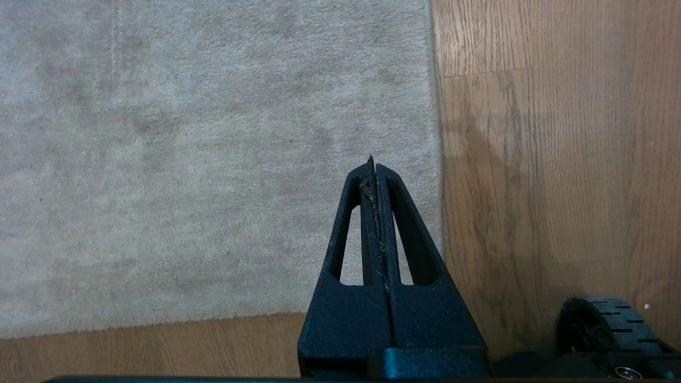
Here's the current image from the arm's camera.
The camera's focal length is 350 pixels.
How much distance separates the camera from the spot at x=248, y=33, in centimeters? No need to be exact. 52 centimeters
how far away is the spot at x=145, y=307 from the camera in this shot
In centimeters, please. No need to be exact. 60 centimeters
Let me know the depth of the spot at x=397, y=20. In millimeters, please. 505 millimeters
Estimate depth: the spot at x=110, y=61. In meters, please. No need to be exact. 0.54 meters
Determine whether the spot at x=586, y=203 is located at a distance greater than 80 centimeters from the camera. no
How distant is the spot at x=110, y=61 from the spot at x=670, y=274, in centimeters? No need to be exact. 93 centimeters
